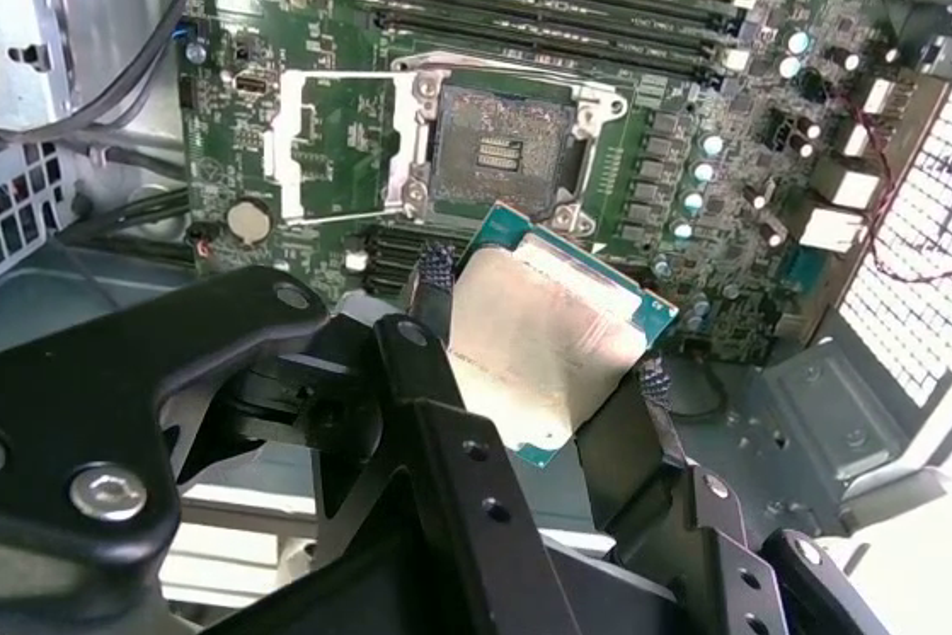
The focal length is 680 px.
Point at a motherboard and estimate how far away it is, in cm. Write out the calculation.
Position in the image: (654, 120)
Edge pixels: (189, 173), (813, 173)
Size in the image = 813 - 189 = 624 px
True size ≈ 28.8 cm
Depth = focal length · true size / size in the image = 680 · 28.8 / 624 = 31.4 cm
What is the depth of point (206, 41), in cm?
28.2
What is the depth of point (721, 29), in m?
0.270
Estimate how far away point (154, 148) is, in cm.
32.4
